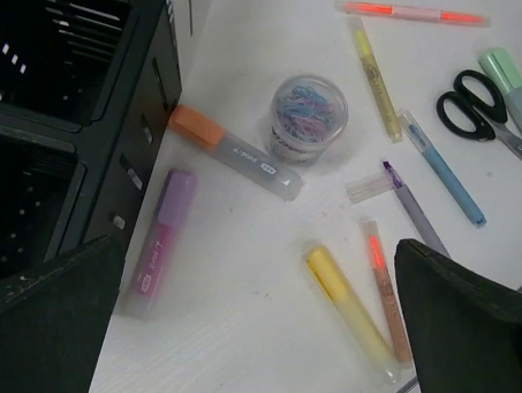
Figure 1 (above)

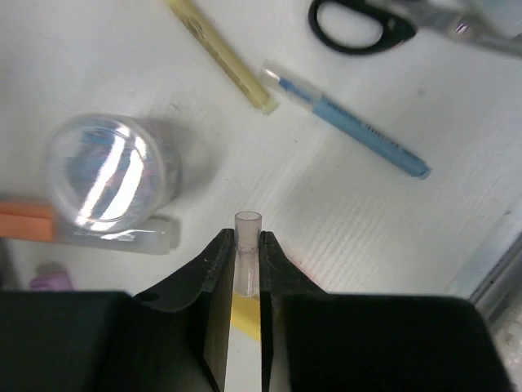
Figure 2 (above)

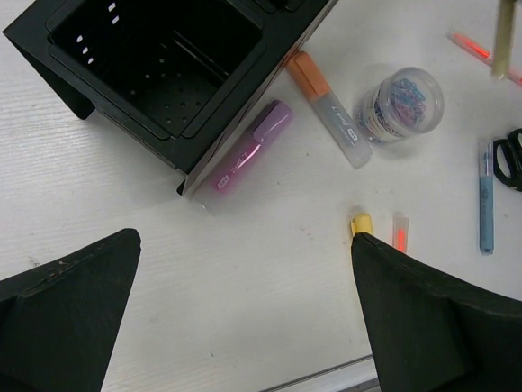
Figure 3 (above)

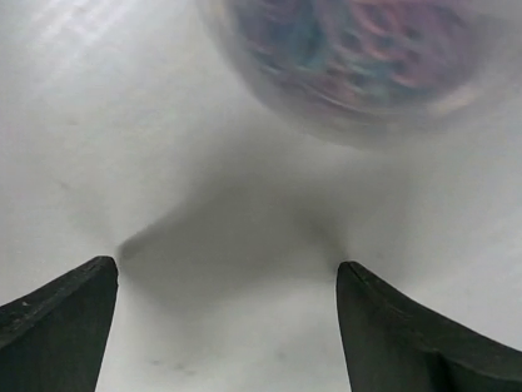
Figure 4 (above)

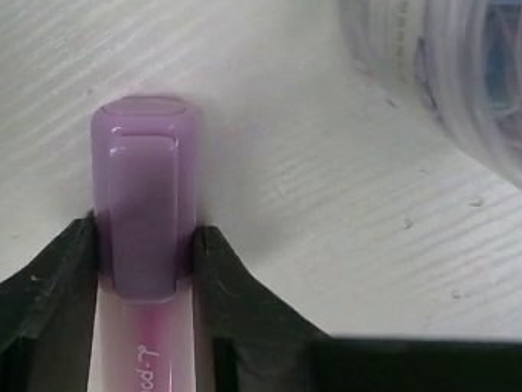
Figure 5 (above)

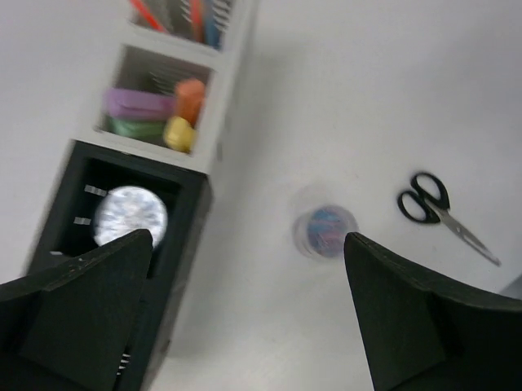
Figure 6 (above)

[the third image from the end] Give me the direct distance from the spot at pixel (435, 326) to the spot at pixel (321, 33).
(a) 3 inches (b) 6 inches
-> (a)
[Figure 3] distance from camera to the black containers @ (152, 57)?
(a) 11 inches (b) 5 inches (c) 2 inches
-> (a)
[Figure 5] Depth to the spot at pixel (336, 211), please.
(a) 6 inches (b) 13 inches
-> (a)
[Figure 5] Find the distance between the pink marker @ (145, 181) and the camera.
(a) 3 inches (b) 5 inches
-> (b)
